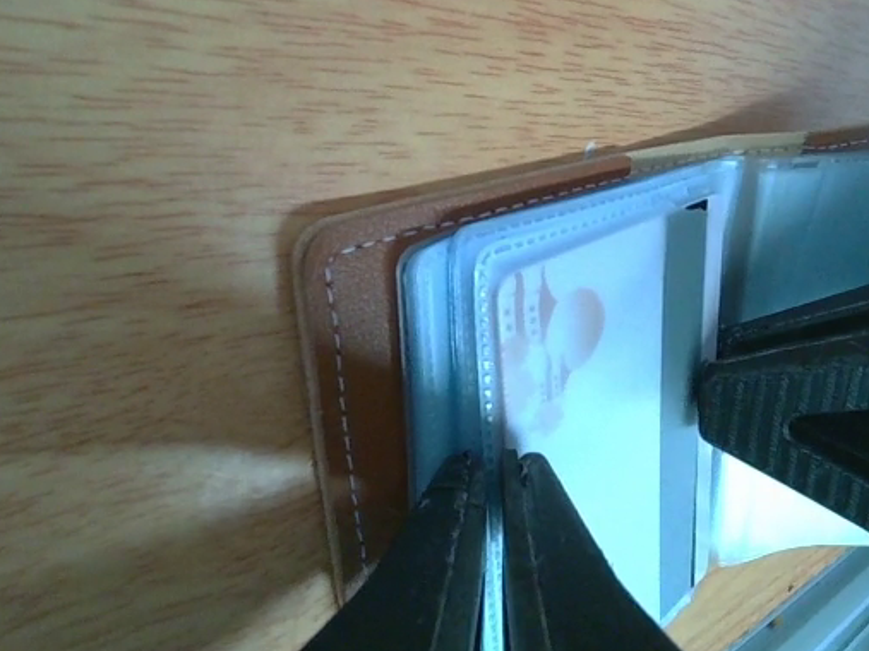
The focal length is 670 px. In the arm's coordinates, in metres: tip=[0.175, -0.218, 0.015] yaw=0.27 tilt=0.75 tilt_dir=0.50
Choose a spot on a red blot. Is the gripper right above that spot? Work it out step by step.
Red blot: pixel (587, 316)
Going straight down, the gripper lands at: (494, 491)
Error right in the image ≈ 0.019 m
Error up in the image ≈ 0.022 m
Image right, in the arm's axes = (cos(yaw), sin(yaw)) = (cos(0.27), sin(0.27)) = (0.964, 0.267)
Image up, in the arm's axes = (-sin(yaw), cos(yaw)) = (-0.267, 0.964)
Move = error right × image right + error up × image up = 0.019 × (0.964, 0.267) + 0.022 × (-0.267, 0.964) = (0.012, 0.026) m
Goal = tip + move = (0.175, -0.218) + (0.012, 0.026) = (0.187, -0.192) m
Distance to move = √(0.012² + 0.026²) = 0.029 m
Lined up (within 0.02 m)? 0.029 ≥ 0.02, so no
